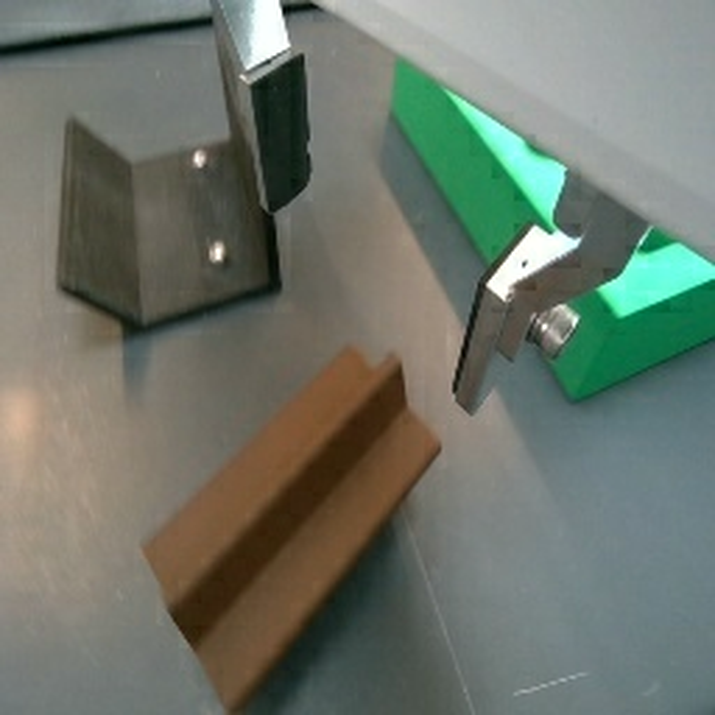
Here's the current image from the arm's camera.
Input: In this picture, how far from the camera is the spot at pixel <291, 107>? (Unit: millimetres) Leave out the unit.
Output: 158
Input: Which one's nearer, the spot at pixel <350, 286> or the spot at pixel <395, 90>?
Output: spot at pixel <350, 286>
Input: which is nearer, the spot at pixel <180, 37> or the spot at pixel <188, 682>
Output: spot at pixel <188, 682>
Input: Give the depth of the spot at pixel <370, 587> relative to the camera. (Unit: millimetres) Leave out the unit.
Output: 176
